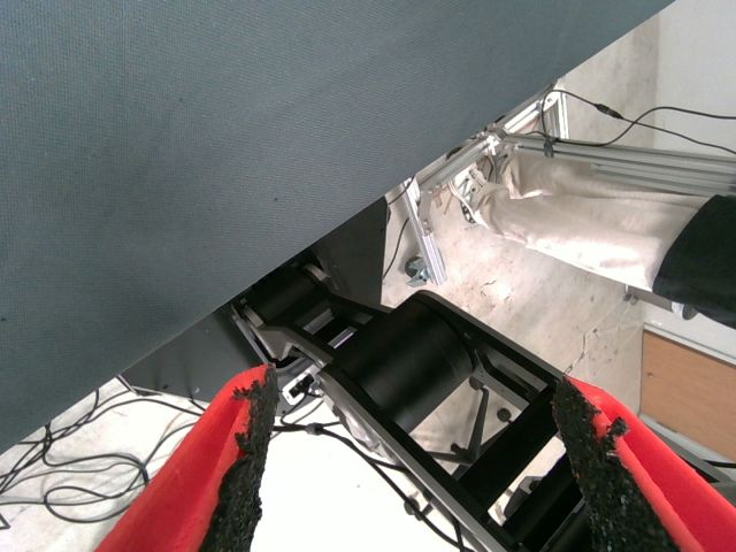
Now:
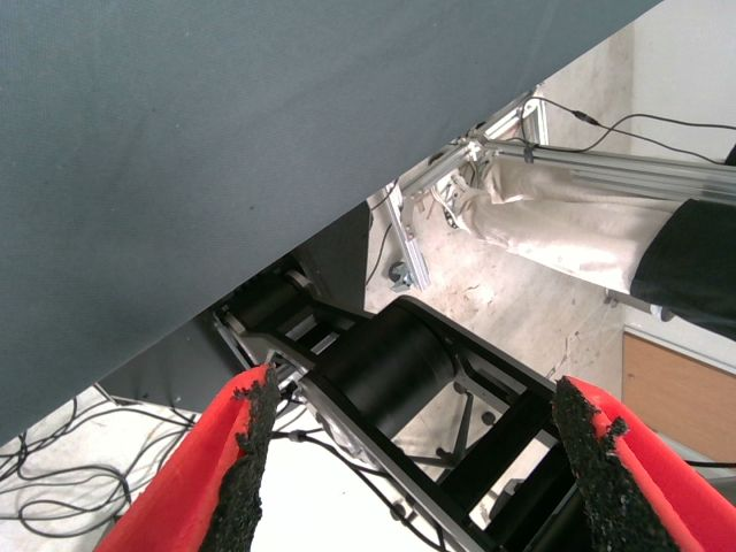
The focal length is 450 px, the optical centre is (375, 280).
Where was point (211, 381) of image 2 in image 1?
[228, 373]
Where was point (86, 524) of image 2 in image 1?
[108, 511]
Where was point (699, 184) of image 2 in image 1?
[727, 179]
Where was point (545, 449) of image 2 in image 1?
[563, 447]
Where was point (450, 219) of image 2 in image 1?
[467, 213]
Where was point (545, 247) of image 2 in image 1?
[565, 243]
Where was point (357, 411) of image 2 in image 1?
[375, 405]
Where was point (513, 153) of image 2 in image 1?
[533, 147]
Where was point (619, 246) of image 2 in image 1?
[641, 243]
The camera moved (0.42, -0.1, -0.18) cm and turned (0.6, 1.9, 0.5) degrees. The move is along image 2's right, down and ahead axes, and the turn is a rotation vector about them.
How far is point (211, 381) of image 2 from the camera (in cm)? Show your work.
Match in image 1: (228, 373)
Lens distortion: small
Without the rotation = (228, 373) rotated by (-0.6, -1.9, -0.5) degrees = (212, 380)
Disparity in x = 212 − 211 = 1 px, too small to triangulate
Depth ≈ 84.9 cm
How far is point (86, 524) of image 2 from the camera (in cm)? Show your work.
Match in image 1: (108, 511)
Lens distortion: small
Without the rotation = (108, 511) rotated by (-0.6, -1.9, -0.5) degrees = (88, 524)
Disparity in x = 88 − 86 = 2 px, too small to triangulate
Depth ≈ 106.5 cm
